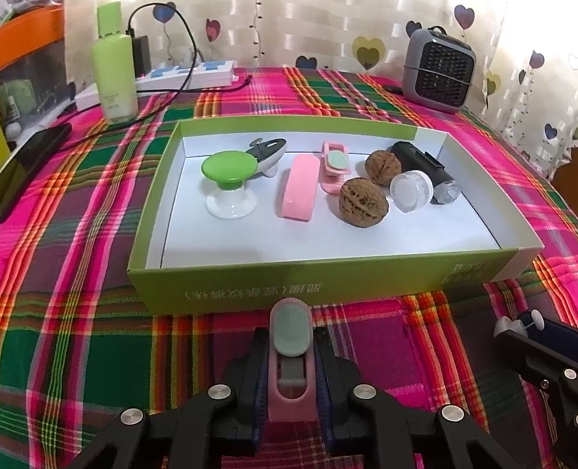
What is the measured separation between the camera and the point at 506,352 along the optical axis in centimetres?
10.3

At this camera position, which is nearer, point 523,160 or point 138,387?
point 138,387

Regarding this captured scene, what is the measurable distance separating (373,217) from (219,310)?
102 mm

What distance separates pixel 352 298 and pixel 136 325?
108mm

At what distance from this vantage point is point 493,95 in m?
0.531

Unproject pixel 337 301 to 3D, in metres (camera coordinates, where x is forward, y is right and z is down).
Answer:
(0.135, 0.023, 0.032)

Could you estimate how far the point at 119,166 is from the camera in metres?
0.216

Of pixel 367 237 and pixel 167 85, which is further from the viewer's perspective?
pixel 167 85

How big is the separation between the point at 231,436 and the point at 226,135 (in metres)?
0.203

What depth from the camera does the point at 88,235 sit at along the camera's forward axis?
159mm

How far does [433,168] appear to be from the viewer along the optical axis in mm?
203

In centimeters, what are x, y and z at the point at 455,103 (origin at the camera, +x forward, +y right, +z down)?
(37.4, 26.5, -21.8)

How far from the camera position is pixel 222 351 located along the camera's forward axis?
0.389 ft

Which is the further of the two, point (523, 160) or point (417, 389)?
point (523, 160)

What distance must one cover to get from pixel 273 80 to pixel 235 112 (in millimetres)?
150

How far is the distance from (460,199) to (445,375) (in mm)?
157

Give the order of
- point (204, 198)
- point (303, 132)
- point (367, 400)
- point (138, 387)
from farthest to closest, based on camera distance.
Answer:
point (303, 132) → point (204, 198) → point (138, 387) → point (367, 400)

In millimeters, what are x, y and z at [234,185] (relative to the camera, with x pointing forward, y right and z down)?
(164, -32, -29)

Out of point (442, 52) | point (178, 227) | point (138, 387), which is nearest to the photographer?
point (138, 387)

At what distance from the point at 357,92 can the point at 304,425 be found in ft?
1.401

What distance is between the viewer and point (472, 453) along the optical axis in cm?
4.6

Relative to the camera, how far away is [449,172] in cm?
23.6

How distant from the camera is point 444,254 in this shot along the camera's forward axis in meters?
0.120
